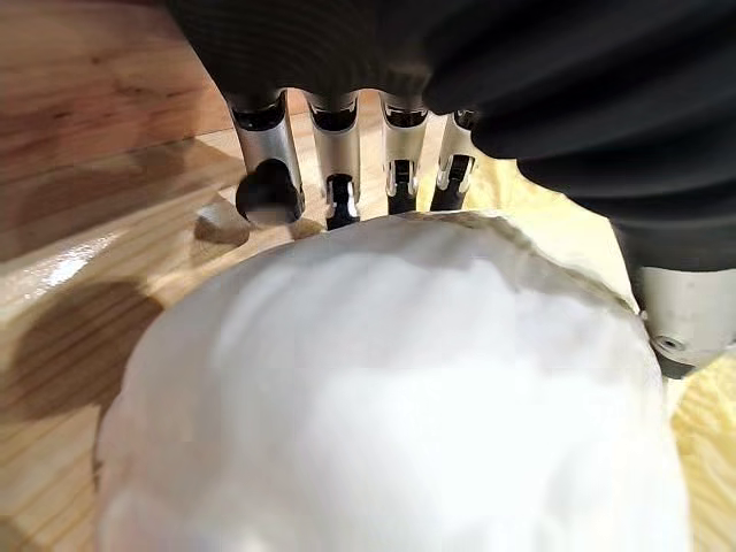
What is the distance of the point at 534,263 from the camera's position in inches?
3.70

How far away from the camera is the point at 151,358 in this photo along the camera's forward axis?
0.080 m

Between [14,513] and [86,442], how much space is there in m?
0.022

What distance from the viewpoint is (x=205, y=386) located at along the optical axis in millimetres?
69

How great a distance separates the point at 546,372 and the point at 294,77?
0.082 metres

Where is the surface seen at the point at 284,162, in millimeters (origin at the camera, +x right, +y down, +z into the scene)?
(-30, -40, 111)

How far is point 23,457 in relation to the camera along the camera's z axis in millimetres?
94

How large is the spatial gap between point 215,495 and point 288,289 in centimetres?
4.0

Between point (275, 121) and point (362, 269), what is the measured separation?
0.053 m

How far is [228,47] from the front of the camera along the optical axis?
0.067 m

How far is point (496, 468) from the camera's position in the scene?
63 millimetres

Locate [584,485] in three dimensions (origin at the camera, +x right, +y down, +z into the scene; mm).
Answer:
(41, 39, 69)

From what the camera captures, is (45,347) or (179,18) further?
(45,347)

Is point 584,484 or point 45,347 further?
point 45,347

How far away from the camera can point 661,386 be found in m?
0.093

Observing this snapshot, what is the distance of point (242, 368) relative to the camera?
68mm

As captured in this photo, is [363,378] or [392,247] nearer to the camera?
[363,378]

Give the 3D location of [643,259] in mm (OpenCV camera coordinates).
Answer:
(61, -6, 80)

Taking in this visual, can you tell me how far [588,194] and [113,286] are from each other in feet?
0.484

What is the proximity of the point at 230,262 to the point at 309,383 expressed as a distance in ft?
0.357

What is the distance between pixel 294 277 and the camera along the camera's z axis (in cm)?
8.0
